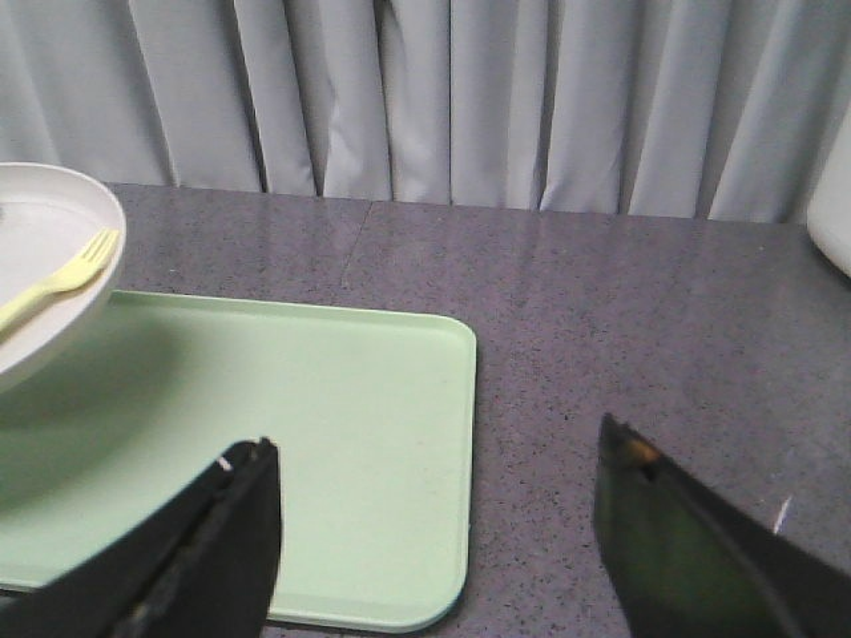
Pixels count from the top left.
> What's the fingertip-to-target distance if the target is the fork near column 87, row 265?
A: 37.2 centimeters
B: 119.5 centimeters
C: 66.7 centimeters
A
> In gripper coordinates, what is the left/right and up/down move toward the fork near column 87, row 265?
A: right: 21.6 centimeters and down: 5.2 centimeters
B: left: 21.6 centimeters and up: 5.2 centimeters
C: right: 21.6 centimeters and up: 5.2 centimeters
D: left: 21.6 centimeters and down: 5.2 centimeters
D
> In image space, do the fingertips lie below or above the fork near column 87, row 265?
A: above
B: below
B
